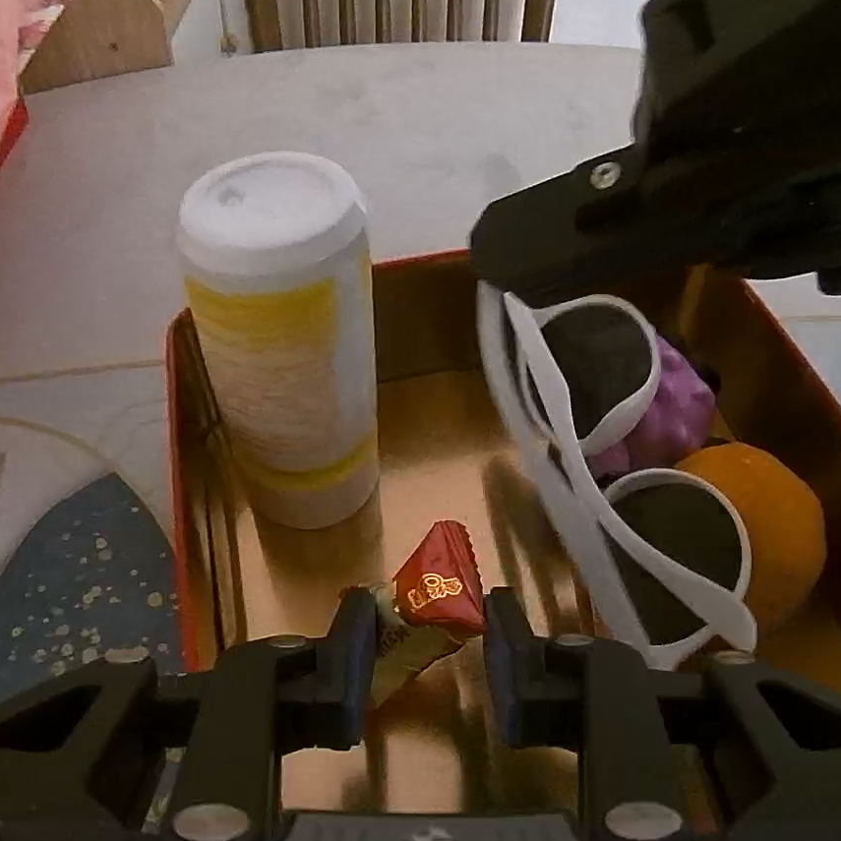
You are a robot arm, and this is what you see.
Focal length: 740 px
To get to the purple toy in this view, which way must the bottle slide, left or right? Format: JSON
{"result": "right"}

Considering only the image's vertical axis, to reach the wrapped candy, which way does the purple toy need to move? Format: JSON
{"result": "down"}

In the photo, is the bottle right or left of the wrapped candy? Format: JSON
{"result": "left"}

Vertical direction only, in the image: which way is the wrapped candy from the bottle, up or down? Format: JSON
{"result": "down"}

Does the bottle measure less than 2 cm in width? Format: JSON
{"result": false}

